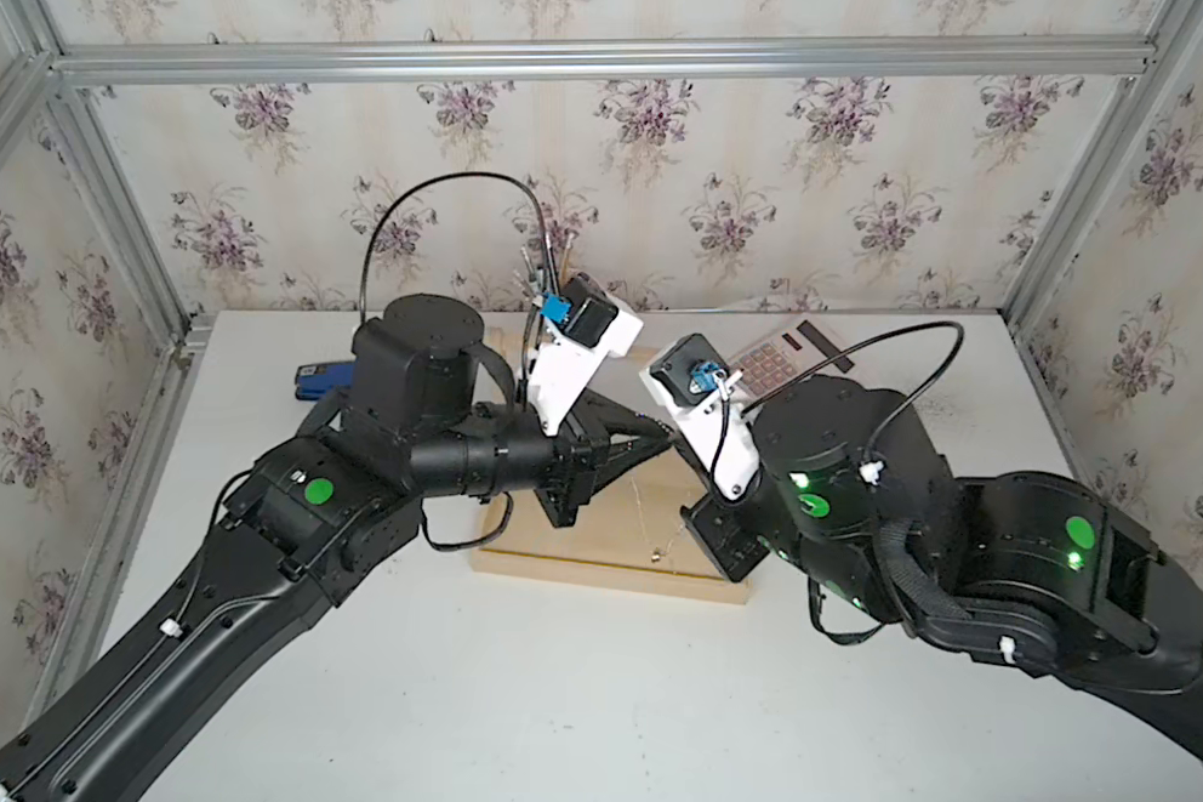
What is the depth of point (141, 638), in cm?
43.1
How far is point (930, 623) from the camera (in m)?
0.404
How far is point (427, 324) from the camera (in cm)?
49.1
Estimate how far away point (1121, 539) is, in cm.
39.8
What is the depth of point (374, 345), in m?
0.473
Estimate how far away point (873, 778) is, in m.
0.857
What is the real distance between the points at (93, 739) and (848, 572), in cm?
36.1
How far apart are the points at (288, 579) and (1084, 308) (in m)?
1.103
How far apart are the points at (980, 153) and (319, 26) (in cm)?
79.6
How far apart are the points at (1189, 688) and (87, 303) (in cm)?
111.9
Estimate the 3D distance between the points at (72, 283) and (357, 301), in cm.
35.0
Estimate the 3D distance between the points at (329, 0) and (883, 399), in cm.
79.5
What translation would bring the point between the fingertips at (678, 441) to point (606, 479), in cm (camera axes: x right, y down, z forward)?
-5.0, 2.5, -1.7
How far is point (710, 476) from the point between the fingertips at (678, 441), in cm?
8.5
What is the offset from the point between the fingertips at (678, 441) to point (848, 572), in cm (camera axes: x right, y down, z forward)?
6.2, 5.6, -17.4
